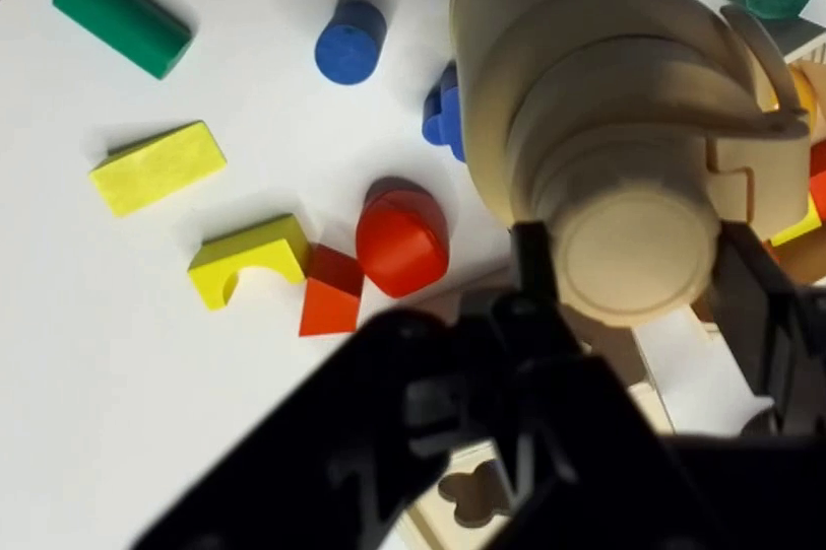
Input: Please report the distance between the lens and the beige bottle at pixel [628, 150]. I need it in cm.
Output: 16
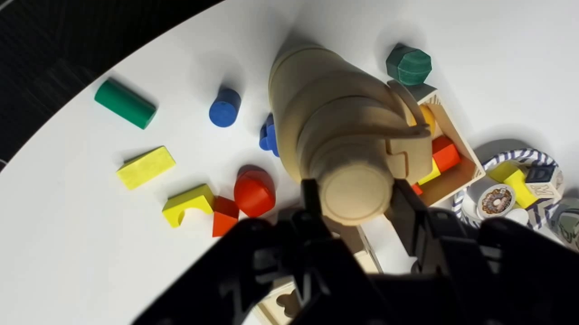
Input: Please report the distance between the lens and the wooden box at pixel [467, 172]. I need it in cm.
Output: 42
